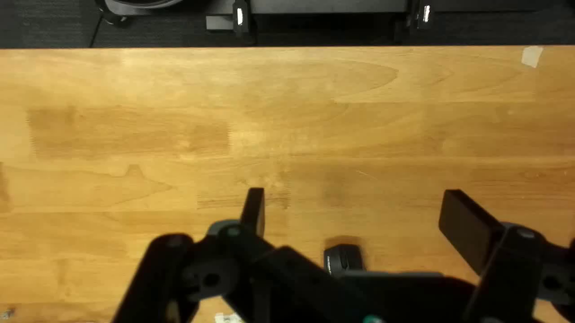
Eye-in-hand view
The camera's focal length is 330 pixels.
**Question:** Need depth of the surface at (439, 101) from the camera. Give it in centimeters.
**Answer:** 44cm

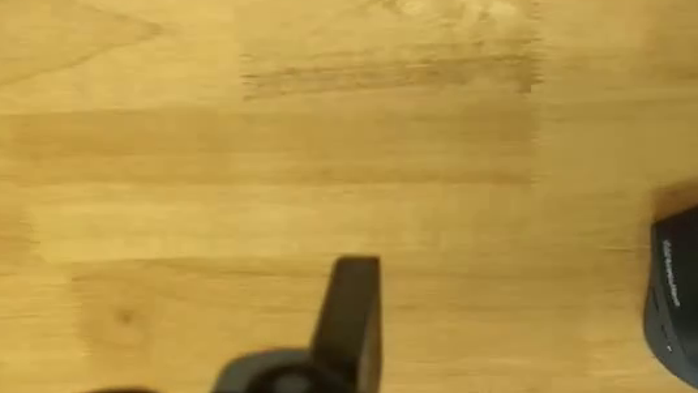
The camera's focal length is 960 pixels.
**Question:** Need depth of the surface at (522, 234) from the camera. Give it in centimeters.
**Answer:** 45cm

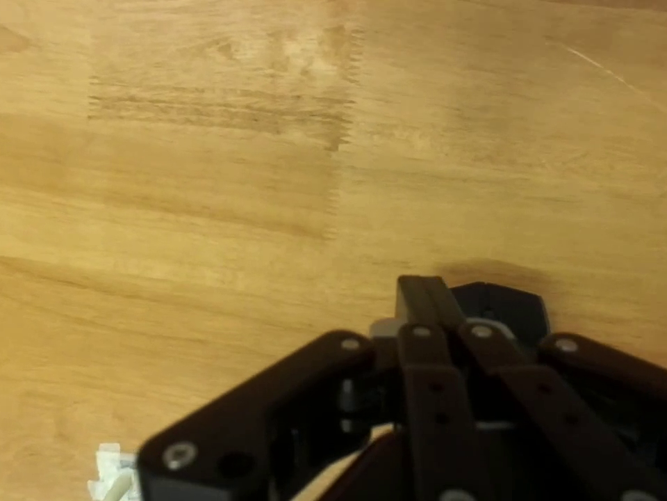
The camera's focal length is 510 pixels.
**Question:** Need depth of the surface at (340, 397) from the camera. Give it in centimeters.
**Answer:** 12cm

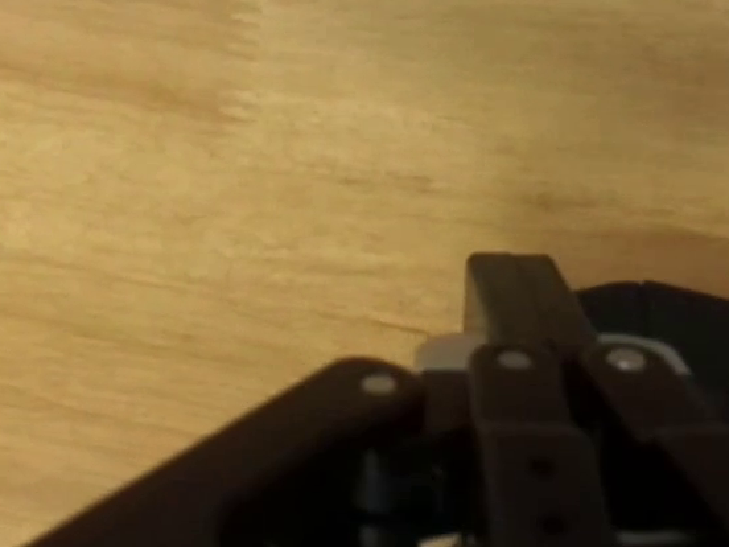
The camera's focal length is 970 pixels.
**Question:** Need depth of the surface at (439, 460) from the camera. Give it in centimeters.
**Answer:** 12cm

